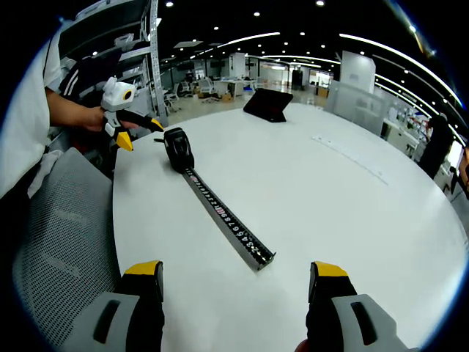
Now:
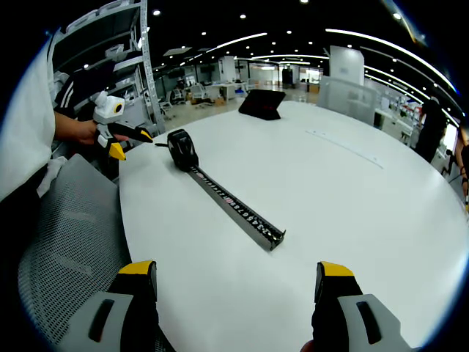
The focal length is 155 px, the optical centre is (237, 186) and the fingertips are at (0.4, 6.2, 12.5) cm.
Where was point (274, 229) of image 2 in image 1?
[264, 249]
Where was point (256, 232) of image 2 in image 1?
[245, 250]
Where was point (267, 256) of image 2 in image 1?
[254, 275]
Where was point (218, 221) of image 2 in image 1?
[209, 231]
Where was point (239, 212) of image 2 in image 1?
[229, 225]
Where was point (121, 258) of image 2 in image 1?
[109, 261]
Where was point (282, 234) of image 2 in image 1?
[272, 255]
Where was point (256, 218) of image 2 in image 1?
[247, 234]
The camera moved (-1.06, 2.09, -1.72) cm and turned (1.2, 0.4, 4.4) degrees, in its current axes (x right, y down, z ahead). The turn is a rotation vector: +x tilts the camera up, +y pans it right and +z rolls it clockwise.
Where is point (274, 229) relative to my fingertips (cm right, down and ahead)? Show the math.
Same point in image 1: (264, 249)
Lens distortion: too large to triangulate
Estimated depth ≈ 19.1 cm
Right of the camera ≈ 4.9 cm
Down from the camera ≈ 5.6 cm
From the fingertips = (right, down, depth) - fingertips = (4.9, 5.6, 19.1) - (0.4, 6.2, 12.5) = (4.5, -0.6, 6.6) cm
Between the fingers? no
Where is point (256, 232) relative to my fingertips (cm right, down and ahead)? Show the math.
Same point in image 1: (245, 250)
Lens distortion: too large to triangulate
Estimated depth ≈ 19.3 cm
Right of the camera ≈ 2.5 cm
Down from the camera ≈ 5.9 cm
From the fingertips = (right, down, depth) - fingertips = (2.5, 5.9, 19.3) - (0.4, 6.2, 12.5) = (2.1, -0.3, 6.8) cm
Between the fingers? no
